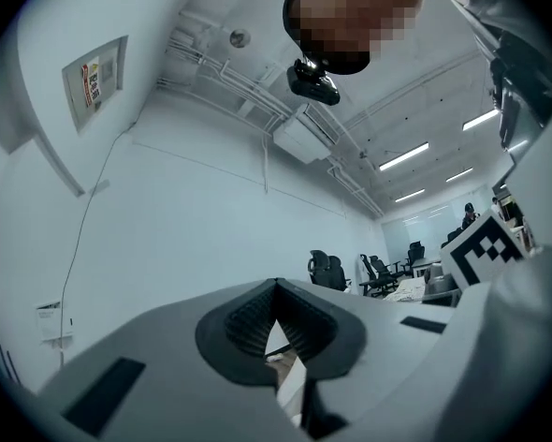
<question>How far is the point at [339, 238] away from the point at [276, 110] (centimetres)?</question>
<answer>247.3 cm</answer>
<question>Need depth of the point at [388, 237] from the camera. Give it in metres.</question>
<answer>4.635 m</answer>
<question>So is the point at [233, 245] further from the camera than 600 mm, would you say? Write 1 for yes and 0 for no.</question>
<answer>1</answer>
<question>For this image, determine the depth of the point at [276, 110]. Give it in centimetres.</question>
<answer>164.1 cm</answer>
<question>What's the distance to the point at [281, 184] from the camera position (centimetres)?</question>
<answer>196.3 cm</answer>
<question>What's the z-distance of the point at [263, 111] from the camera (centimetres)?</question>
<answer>174.5 cm</answer>
